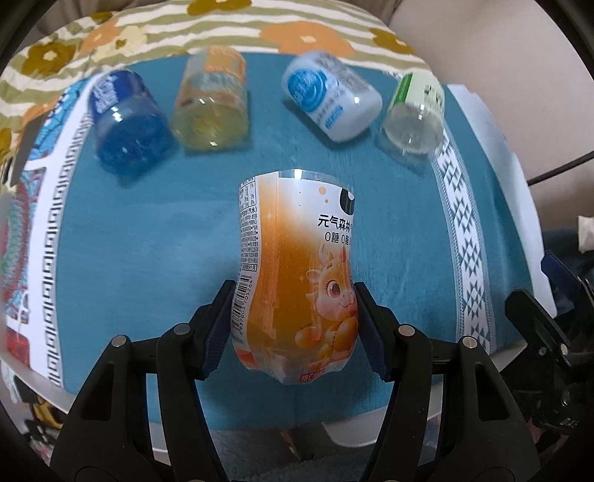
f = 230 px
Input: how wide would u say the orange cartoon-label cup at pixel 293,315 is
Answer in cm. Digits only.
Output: 4.4
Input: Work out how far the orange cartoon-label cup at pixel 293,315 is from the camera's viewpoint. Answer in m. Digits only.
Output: 0.075
